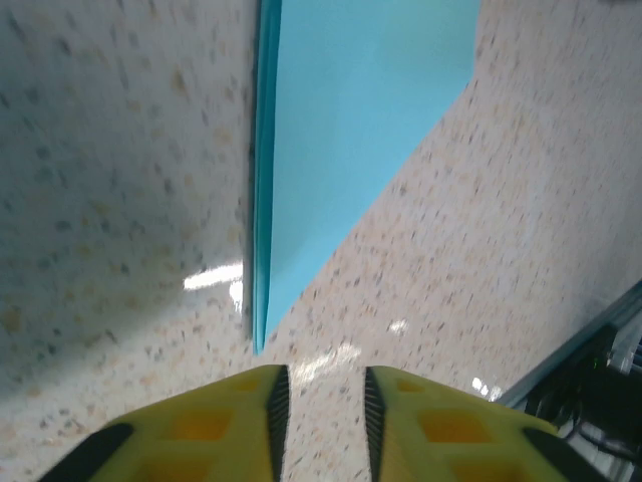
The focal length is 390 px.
<question>What distance is the surface at 458,74 from the camera at, in meters?</question>
<answer>0.154 m.</answer>
<question>What distance is the surface at 199,224 from the camera at, in meters?</question>
<answer>0.105 m.</answer>
<question>What distance is the surface at 108,190 from the camera at, in meters?</question>
<answer>0.089 m.</answer>
<question>What distance is the surface at 614,66 from the camera at, in meters?</question>
<answer>0.247 m.</answer>
<question>What distance is the surface at 396,196 from the camera at, in meters?</question>
<answer>0.152 m.</answer>
